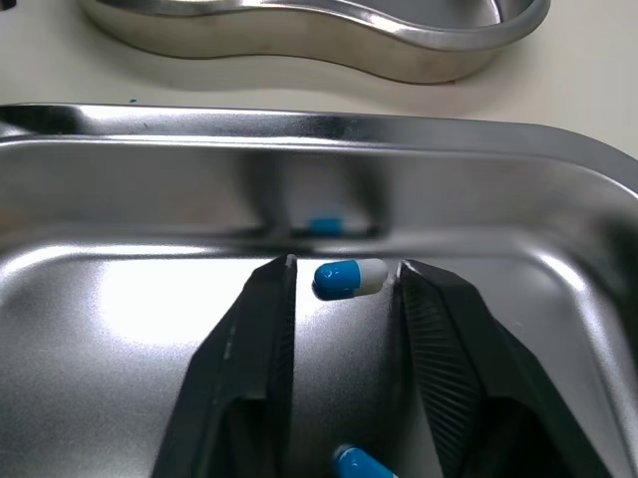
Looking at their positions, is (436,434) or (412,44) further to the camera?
(412,44)

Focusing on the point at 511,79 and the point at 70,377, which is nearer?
the point at 70,377

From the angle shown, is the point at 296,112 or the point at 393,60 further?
the point at 393,60

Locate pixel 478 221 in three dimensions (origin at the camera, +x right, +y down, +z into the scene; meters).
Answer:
(0.044, -0.005, 0.107)

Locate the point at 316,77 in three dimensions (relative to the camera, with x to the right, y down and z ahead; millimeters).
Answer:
(-1, -58, 137)

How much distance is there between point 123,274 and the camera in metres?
0.095

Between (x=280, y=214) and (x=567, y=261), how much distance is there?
3.25 inches

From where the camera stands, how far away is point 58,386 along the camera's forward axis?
83mm

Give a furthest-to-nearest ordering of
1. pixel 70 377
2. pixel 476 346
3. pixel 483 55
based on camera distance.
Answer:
pixel 483 55 > pixel 70 377 > pixel 476 346

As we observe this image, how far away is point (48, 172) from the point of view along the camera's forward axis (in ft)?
0.277

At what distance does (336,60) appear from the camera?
138 mm

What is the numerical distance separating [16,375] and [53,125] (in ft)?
0.177

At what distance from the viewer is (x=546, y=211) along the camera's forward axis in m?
0.107

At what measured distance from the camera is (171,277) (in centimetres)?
9.6

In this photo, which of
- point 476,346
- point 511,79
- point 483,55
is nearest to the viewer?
point 476,346

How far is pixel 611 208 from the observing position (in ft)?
0.325

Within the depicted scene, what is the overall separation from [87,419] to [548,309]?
117mm

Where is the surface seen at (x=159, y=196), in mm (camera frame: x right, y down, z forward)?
(-38, -11, 92)

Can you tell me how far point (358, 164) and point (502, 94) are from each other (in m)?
0.091

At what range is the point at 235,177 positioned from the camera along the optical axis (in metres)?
0.092

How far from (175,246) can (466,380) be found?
0.243 ft

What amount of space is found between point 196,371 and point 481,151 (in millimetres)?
80

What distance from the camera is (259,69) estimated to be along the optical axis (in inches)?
5.32
